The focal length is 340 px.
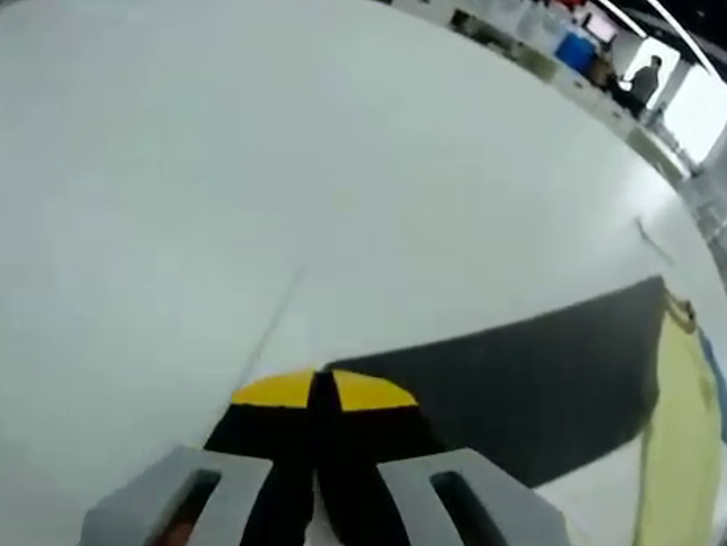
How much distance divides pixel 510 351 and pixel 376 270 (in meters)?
0.097

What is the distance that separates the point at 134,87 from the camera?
21.4 cm

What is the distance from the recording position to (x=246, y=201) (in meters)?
0.186

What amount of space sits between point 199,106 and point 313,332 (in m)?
0.206

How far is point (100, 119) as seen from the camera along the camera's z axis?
0.181 meters

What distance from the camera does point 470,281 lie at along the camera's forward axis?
20.9 centimetres

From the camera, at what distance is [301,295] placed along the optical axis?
166mm

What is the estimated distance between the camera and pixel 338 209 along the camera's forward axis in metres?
0.207

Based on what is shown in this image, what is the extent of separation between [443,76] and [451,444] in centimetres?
47.9

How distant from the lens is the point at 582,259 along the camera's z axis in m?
0.277

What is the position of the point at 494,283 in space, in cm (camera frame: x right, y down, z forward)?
(8.9, 0.9, 21.6)

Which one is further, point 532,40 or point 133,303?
point 532,40

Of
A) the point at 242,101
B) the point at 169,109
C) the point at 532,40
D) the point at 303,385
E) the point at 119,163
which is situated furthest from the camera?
the point at 532,40

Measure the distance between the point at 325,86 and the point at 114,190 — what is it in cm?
23.0

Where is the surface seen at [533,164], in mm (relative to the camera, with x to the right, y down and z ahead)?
(211, -122, 354)

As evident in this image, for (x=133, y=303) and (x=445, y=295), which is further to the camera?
(x=445, y=295)

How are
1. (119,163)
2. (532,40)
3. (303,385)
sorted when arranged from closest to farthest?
(303,385) → (119,163) → (532,40)

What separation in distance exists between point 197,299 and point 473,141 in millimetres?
310

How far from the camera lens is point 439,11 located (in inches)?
62.73

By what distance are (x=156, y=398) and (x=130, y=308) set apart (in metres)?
0.046

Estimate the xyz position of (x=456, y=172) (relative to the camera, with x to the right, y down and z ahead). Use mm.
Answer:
(83, -85, 276)

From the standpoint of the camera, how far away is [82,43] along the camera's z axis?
0.774 feet

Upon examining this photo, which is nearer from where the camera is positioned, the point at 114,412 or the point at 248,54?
the point at 114,412
